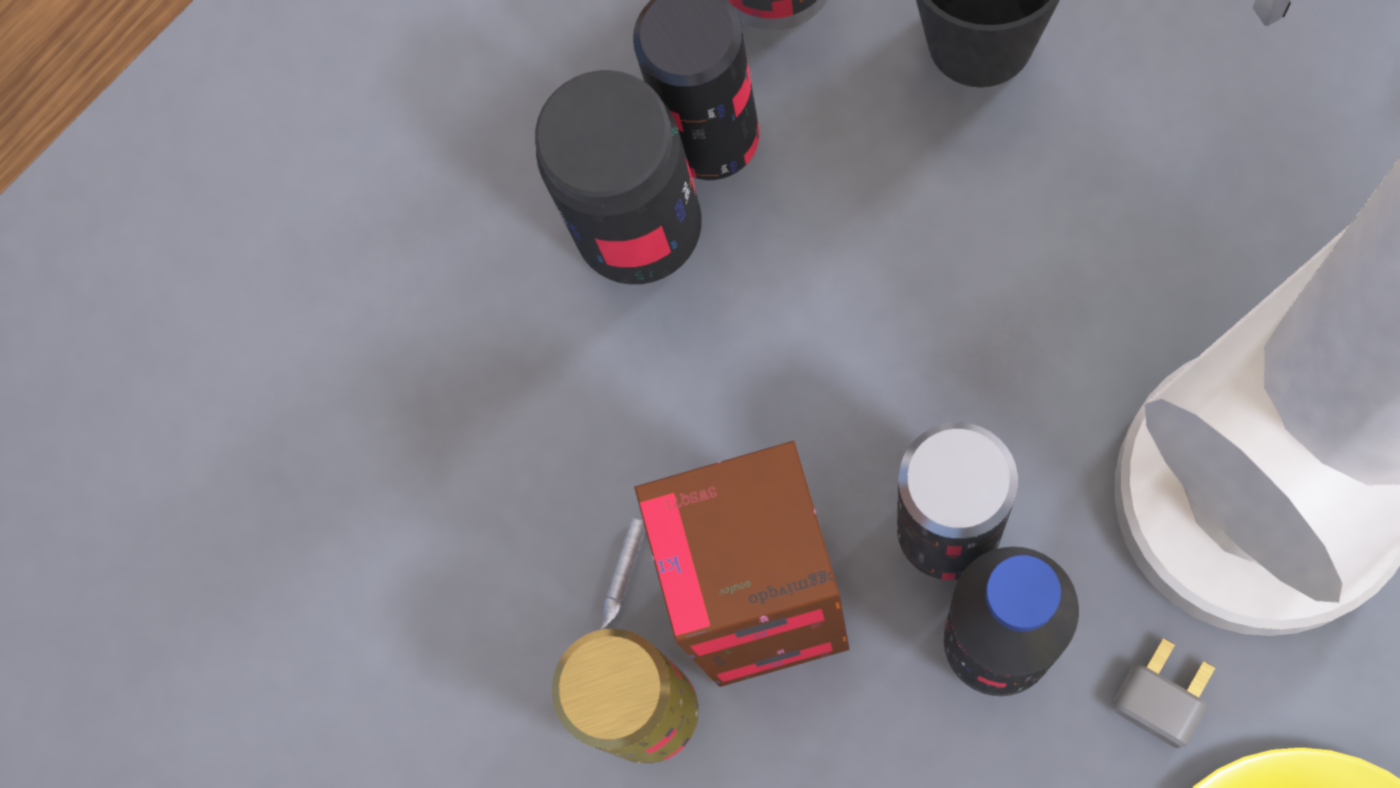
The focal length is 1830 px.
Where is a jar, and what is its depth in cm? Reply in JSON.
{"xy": [619, 176], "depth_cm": 86.3}
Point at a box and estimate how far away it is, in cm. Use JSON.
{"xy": [744, 565], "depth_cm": 74.5}
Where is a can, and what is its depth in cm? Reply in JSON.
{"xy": [954, 498], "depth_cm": 81.0}
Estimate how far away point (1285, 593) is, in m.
0.883
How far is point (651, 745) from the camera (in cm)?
83.8
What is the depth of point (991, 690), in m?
0.894
